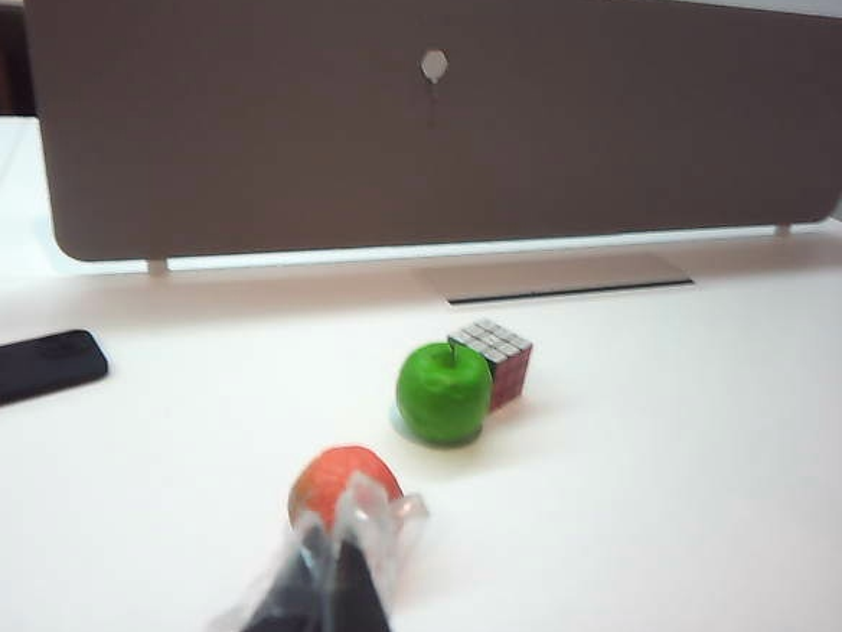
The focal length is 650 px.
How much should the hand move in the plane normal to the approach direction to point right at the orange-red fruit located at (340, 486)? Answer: Left: 24 mm, then down: 214 mm.
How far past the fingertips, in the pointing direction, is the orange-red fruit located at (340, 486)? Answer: 224 mm.
